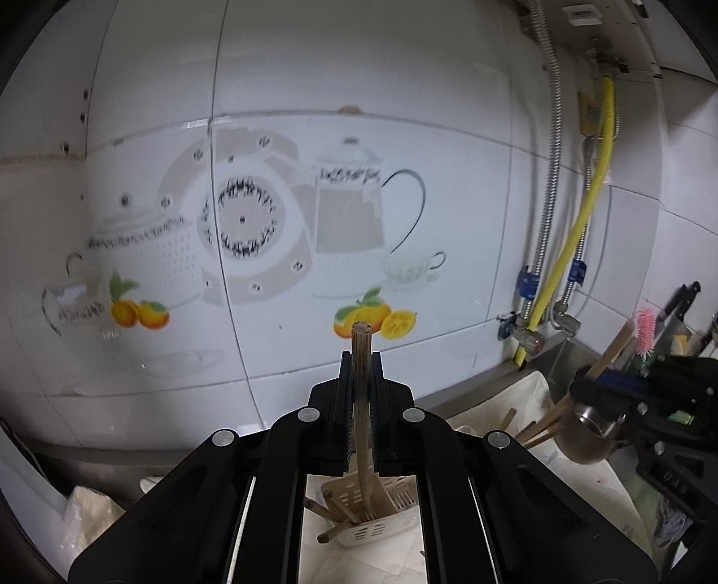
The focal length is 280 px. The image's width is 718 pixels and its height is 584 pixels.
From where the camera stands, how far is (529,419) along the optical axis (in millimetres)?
443

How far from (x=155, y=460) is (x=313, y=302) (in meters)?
0.314

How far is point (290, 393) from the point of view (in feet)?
0.969

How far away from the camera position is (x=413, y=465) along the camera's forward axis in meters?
0.063

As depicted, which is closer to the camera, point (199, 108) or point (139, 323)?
point (199, 108)

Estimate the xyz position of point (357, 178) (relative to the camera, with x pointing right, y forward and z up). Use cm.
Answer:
(-0.3, 23.0, 9.8)

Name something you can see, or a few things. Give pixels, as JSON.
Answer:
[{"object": "wooden chopstick", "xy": [361, 404]}, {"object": "white utensil caddy", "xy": [382, 517]}]

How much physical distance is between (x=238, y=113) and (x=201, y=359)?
0.746 feet

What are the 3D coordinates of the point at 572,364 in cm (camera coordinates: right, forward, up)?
(49.5, 49.1, -17.3)

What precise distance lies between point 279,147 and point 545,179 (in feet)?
1.216

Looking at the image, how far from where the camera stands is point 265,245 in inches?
8.76

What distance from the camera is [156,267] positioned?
0.619 feet

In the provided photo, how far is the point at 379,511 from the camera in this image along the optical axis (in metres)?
0.235

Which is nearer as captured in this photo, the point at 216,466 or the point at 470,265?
the point at 216,466

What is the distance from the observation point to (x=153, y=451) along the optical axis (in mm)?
247

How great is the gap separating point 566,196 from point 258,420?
57.6 cm

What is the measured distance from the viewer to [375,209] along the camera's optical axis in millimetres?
248

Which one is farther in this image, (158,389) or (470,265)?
(470,265)
